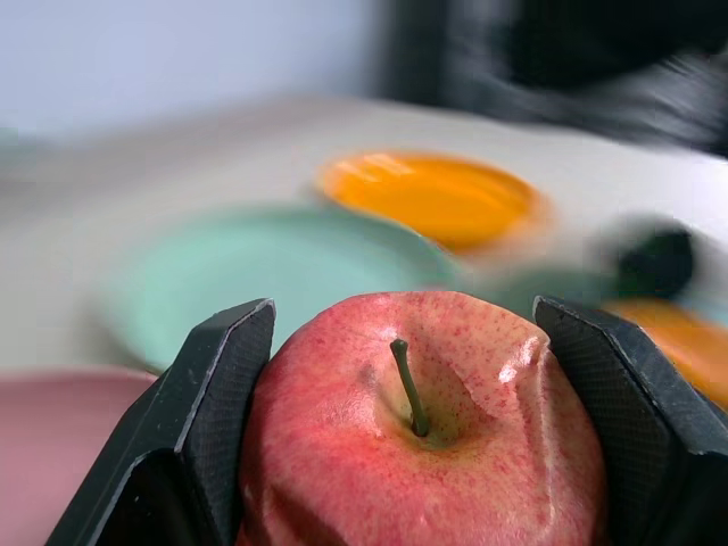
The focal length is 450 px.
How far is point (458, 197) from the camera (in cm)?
44.1
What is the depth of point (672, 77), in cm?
81.8
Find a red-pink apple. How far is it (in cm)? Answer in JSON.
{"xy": [506, 466], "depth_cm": 6.4}
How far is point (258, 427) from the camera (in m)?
0.070
